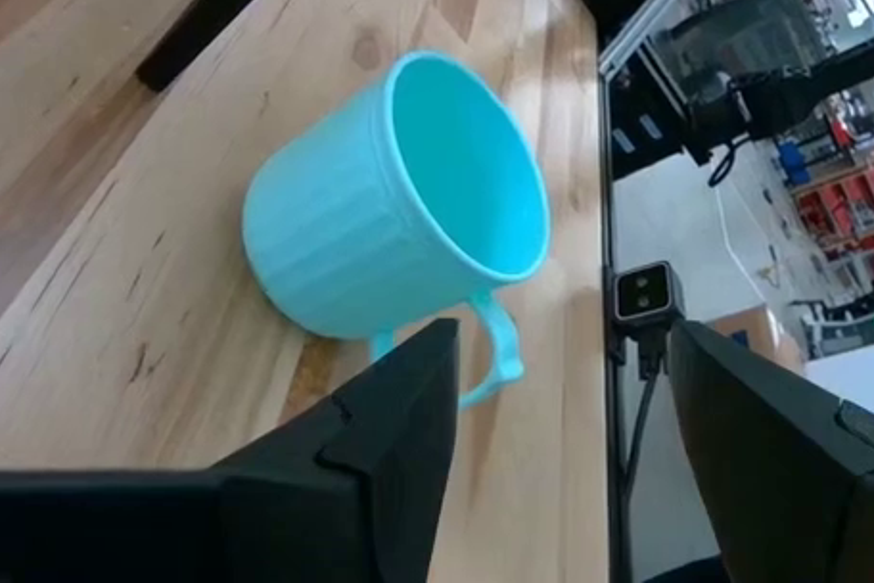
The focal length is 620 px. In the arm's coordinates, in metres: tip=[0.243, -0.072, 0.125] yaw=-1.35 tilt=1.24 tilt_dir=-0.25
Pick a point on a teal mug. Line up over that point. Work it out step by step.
Teal mug: pixel (391, 198)
Where the gripper would land: (153, 496)
Offset right in the image ≈ 0.003 m
Offset up in the image ≈ 0.072 m
Image right, in the arm's axes = (cos(yaw), sin(yaw)) = (cos(-1.35), sin(-1.35)) = (0.219, -0.976)
Image up, in the arm's axes = (-sin(yaw), cos(yaw)) = (0.976, 0.219)
Move = offset right · image right + offset up · image up = 0.003 · (0.219, -0.976) + 0.072 · (0.976, 0.219) = (0.071, 0.013) m
Goal = tip + move = (0.243, -0.072) + (0.071, 0.013) = (0.314, -0.059) m
Length of the move = √(0.071² + 0.013²) = 0.072 m
Already lined up (within 0.02 m)? 0.072 ≥ 0.02, so no
